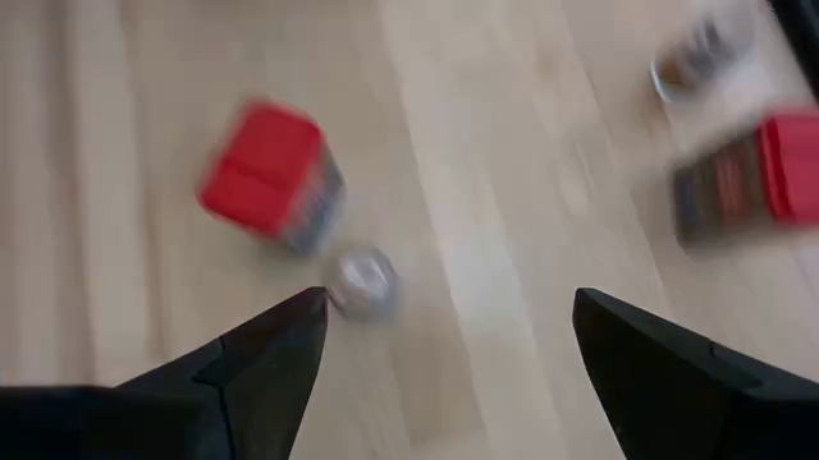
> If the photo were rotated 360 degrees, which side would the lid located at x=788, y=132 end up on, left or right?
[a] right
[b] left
[a] right
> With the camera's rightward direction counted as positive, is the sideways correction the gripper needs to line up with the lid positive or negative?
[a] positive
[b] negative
[a] positive
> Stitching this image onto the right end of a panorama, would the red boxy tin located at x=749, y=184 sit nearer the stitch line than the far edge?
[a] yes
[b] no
[b] no
